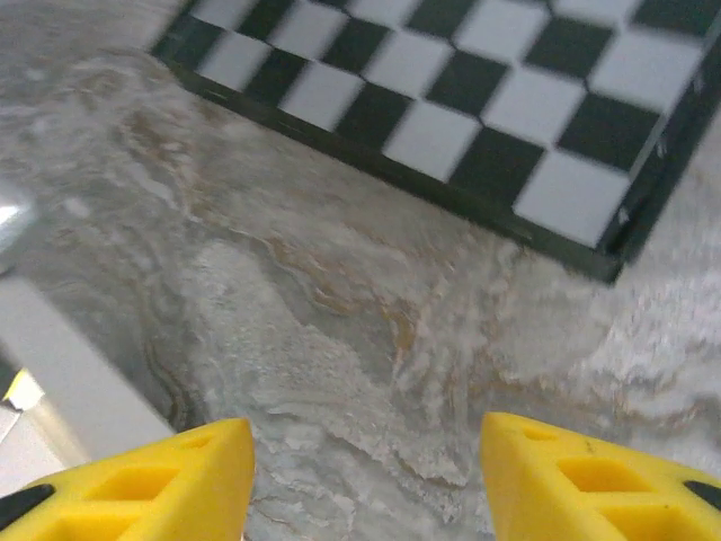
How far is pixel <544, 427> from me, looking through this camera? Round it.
About 8 centimeters
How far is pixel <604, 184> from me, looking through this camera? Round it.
About 21 centimeters
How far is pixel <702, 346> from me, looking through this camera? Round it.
About 22 centimeters
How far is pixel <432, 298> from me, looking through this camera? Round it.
About 26 centimeters
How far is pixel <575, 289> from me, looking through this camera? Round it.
About 24 centimeters
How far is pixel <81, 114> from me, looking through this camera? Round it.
About 39 centimeters
